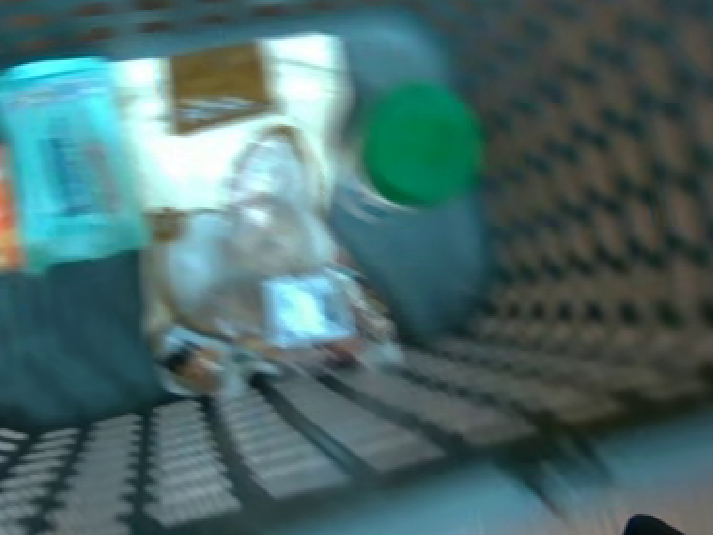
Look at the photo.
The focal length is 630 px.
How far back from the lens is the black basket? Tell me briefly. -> From where the picture was taken, the black basket is about 30.7 cm away.
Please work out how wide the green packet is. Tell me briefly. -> Width-wise, the green packet comes in at 6.6 cm.
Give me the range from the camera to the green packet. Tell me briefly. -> The green packet lies at roughly 37.7 cm from the camera.
